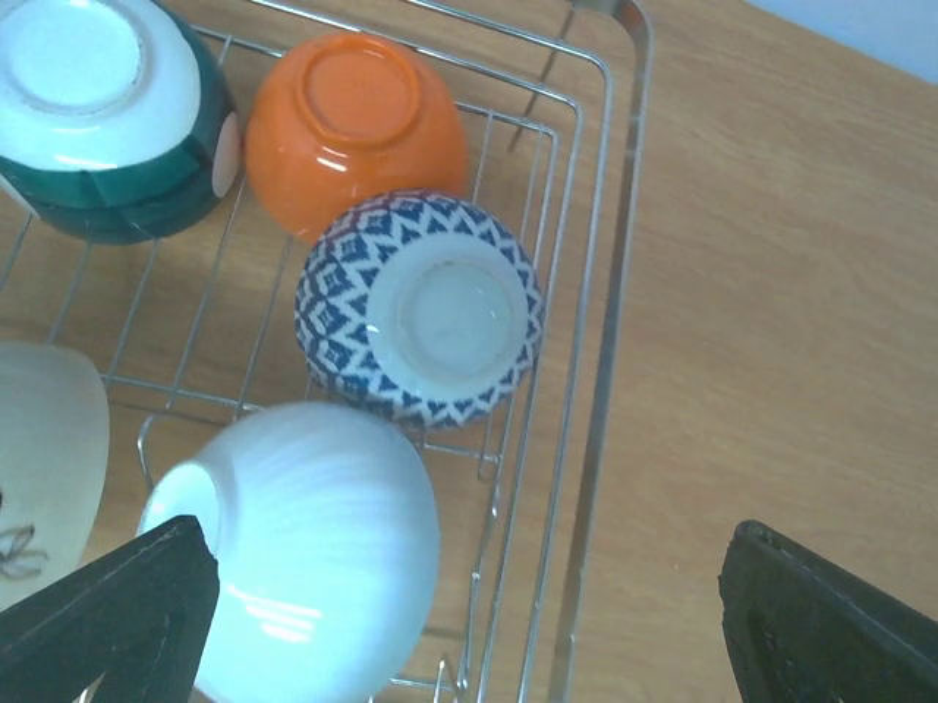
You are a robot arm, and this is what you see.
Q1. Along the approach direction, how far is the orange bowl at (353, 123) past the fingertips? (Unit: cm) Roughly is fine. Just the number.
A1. 21

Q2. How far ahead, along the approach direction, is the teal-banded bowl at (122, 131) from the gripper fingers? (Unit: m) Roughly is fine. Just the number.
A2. 0.18

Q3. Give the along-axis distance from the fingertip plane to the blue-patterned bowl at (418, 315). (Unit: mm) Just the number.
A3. 140

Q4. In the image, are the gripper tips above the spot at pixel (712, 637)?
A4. yes

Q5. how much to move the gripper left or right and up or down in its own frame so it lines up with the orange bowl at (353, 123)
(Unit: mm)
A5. left 53 and up 50

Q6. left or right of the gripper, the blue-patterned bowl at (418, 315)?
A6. left

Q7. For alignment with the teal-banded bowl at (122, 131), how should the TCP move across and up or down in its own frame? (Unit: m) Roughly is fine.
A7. left 0.14 and up 0.05

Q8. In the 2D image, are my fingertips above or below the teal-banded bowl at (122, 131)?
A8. below

